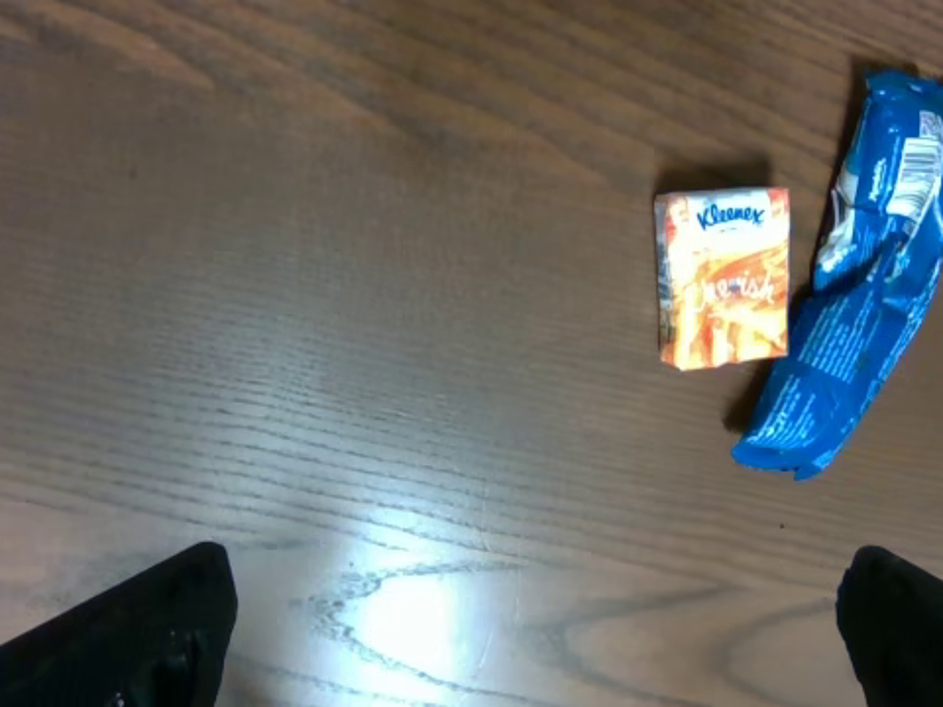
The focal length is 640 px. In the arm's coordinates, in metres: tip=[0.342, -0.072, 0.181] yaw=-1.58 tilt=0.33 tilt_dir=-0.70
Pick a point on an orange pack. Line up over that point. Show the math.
Orange pack: at (721, 228)
Going straight down, the gripper lands at: (436, 345)
Gap right in the picture ≈ 0.114 m
Gap up in the picture ≈ 0.051 m
Picture right, in the arm's axes = (cos(yaw), sin(yaw)) = (cos(-1.58), sin(-1.58)) = (-0.009, -1.000)
Picture up, in the arm's axes = (-sin(yaw), cos(yaw)) = (1.000, -0.009)
Move = gap right × picture right + gap up × picture up = 0.114 × (-0.009, -1.000) + 0.051 × (1.000, -0.009) = (0.050, -0.114) m
New position = tip + move = (0.342, -0.072) + (0.050, -0.114) = (0.392, -0.186) m
Length of the move = √(0.050² + (-0.114)²) = 0.124 m
Lined up to begin with (within 0.02 m)? 0.124 ≥ 0.02, so no
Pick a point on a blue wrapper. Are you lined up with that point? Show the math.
Blue wrapper: at (896, 189)
Going straight down, the gripper lands at: (436, 345)
Gap right in the picture ≈ 0.193 m
Gap up in the picture ≈ 0.068 m
Picture right, in the arm's axes = (cos(yaw), sin(yaw)) = (cos(-1.58), sin(-1.58)) = (-0.009, -1.000)
Picture up, in the arm's axes = (-sin(yaw), cos(yaw)) = (1.000, -0.009)
Move = gap right × picture right + gap up × picture up = 0.193 × (-0.009, -1.000) + 0.068 × (1.000, -0.009) = (0.066, -0.194) m
New position = tip + move = (0.342, -0.072) + (0.066, -0.194) = (0.408, -0.266) m
Length of the move = √(0.066² + (-0.194)²) = 0.205 m
Lined up (within 0.02 m)? 0.205 ≥ 0.02, so no
